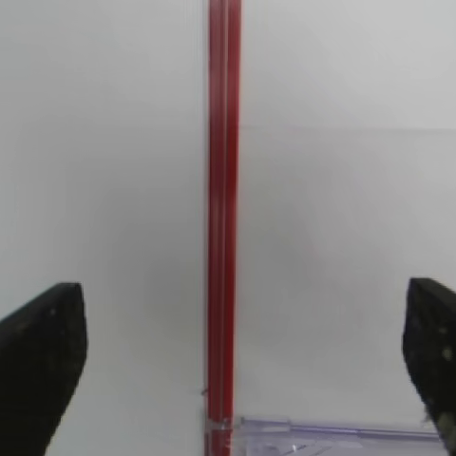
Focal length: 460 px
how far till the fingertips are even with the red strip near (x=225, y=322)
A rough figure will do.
approximately 2 inches
